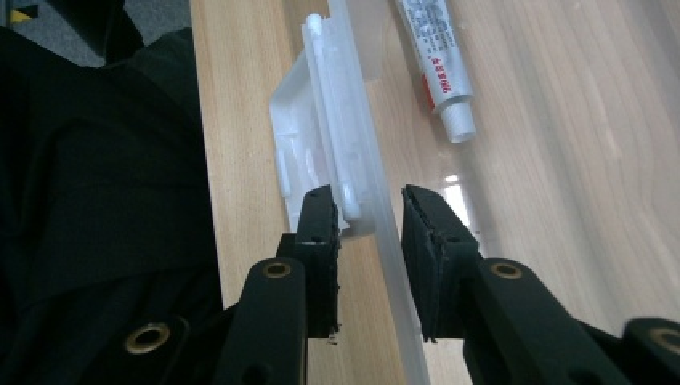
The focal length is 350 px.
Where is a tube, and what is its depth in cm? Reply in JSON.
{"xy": [425, 18], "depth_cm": 18.7}
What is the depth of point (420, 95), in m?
0.20
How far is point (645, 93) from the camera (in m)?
0.18
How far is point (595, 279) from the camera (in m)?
0.17
